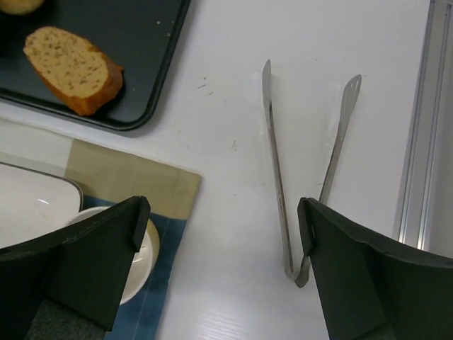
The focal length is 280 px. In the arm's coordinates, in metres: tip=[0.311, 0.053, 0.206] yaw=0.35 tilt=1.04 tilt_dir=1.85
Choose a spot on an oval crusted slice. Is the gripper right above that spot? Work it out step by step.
Oval crusted slice: at (71, 67)
Spot straight below the gripper: (210, 209)
Error right in the picture ≈ -0.159 m
Error up in the picture ≈ 0.154 m
Picture right, in the arm's axes = (cos(yaw), sin(yaw)) = (cos(0.35), sin(0.35)) = (0.939, 0.343)
Picture up, in the arm's axes = (-sin(yaw), cos(yaw)) = (-0.343, 0.939)
Move = error right * picture right + error up * picture up = -0.159 * (0.939, 0.343) + 0.154 * (-0.343, 0.939) = (-0.202, 0.090) m
Goal = tip + move = (0.311, 0.053) + (-0.202, 0.090) = (0.109, 0.143) m
Length of the move = sqrt((-0.202)^2 + 0.090^2) = 0.221 m
Lined up (within 0.02 m)? 0.221 >= 0.02, so no
